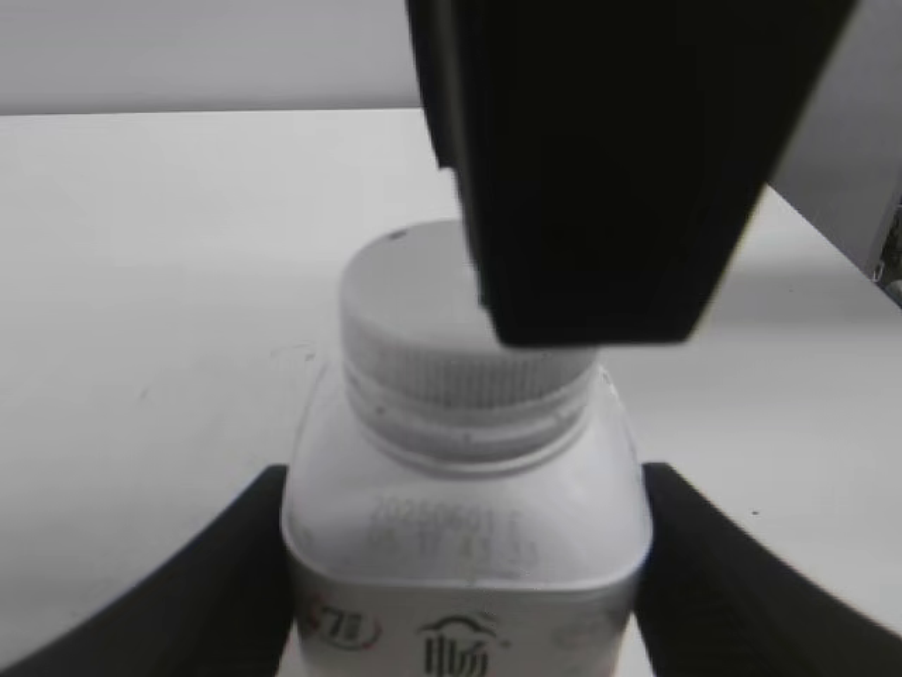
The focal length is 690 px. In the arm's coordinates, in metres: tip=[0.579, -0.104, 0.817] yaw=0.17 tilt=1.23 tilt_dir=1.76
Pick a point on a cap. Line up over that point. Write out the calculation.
Cap: pixel (422, 332)
Going straight down, the gripper lands at: (466, 520)
Error right in the image ≈ -0.004 m
Error up in the image ≈ 0.000 m
Image right, in the arm's axes = (cos(yaw), sin(yaw)) = (cos(0.17), sin(0.17)) = (0.986, 0.169)
Image up, in the arm's axes = (-sin(yaw), cos(yaw)) = (-0.169, 0.986)
Move = error right * image right + error up * image up = -0.004 * (0.986, 0.169) + 0.000 * (-0.169, 0.986) = (-0.004, -0.001) m
Target = tip + move = (0.579, -0.104) + (-0.004, -0.001) = (0.575, -0.105) m
Distance to move = sqrt((-0.004)^2 + (-0.001)^2) = 0.004 m
Lined up to begin with (within 0.02 m)? 0.004 < 0.02, so yes
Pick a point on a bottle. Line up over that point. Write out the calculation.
Bottle: pixel (464, 543)
Going straight down, the gripper lands at: (466, 520)
Error right in the image ≈ 0.000 m
Error up in the image ≈ -0.016 m
Image right, in the arm's axes = (cos(yaw), sin(yaw)) = (cos(0.17), sin(0.17)) = (0.986, 0.169)
Image up, in the arm's axes = (-sin(yaw), cos(yaw)) = (-0.169, 0.986)
Move = error right * image right + error up * image up = 0.000 * (0.986, 0.169) + (-0.016) * (-0.169, 0.986) = (0.003, -0.016) m
Target = tip + move = (0.579, -0.104) + (0.003, -0.016) = (0.582, -0.120) m
Distance to move = sqrt(0.003^2 + (-0.016)^2) = 0.016 m
Lined up to begin with (within 0.02 m)? 0.016 < 0.02, so yes
